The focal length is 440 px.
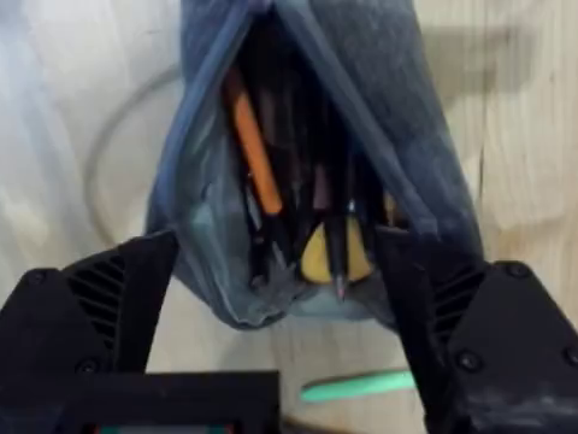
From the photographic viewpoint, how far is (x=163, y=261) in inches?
6.69

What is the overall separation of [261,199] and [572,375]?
154mm

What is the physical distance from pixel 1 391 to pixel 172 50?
0.181m

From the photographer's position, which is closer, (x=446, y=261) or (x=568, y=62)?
(x=446, y=261)

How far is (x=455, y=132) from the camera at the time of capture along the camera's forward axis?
0.238m

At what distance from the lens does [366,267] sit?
239 millimetres

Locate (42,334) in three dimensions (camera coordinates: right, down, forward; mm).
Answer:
(-64, 31, 112)

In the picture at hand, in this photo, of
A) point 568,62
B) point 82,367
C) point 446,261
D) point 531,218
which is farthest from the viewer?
point 531,218

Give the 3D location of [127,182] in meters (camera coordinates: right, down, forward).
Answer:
(-0.095, -0.020, 0.255)

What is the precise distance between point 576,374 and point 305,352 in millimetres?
210

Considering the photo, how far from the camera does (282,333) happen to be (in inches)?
11.50

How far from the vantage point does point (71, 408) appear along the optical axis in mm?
89

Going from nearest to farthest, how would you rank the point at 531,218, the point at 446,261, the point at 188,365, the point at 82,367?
the point at 82,367 < the point at 446,261 < the point at 531,218 < the point at 188,365

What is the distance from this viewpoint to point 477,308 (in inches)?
4.81

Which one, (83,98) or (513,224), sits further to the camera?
(513,224)

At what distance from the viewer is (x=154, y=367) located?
0.309m

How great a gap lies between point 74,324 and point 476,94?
0.213m

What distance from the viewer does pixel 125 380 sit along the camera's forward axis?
0.095m

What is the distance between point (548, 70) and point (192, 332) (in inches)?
10.11

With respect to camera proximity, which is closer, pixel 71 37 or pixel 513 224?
pixel 71 37

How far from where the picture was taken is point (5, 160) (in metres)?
0.252

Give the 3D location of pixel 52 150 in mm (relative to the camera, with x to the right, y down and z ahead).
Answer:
(-137, -39, 249)

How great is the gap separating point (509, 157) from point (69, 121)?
0.799 ft
